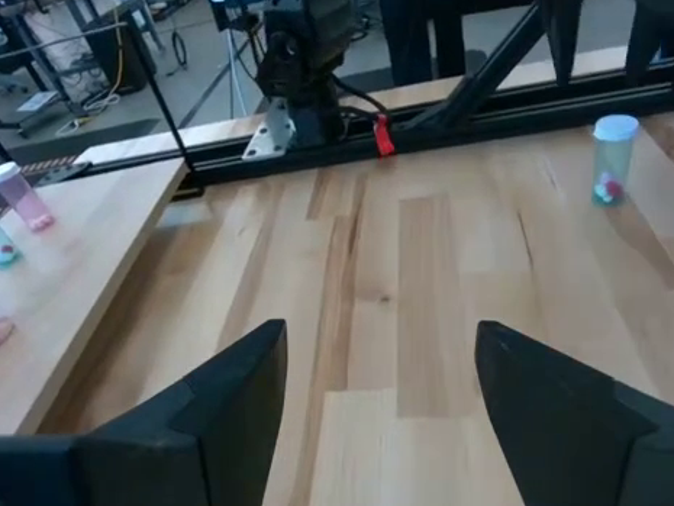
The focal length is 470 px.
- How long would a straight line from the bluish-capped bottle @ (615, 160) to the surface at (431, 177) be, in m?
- 0.156m
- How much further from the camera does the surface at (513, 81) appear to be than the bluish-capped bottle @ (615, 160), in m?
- 0.190m
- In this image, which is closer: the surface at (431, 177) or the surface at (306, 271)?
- the surface at (306, 271)
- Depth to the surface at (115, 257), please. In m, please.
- 0.378m
